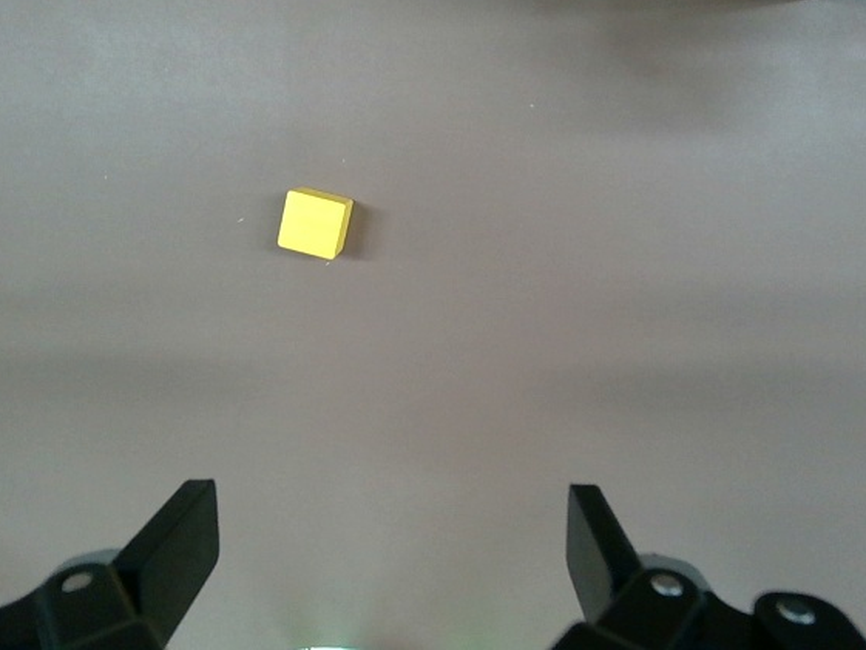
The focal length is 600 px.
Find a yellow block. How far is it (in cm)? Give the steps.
Location: (315, 216)
Edges: (283, 215), (346, 230)
Size in the image = sqrt((346 - 283)^2 + (230 - 215)^2) = 65 px
Physical size ≈ 5.4 cm
Depth = focal length * physical size / size in the image = 600 * 5.4 / 65 = 49.8 cm
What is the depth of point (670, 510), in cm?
60.5
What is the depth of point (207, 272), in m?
0.57
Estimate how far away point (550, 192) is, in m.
0.54
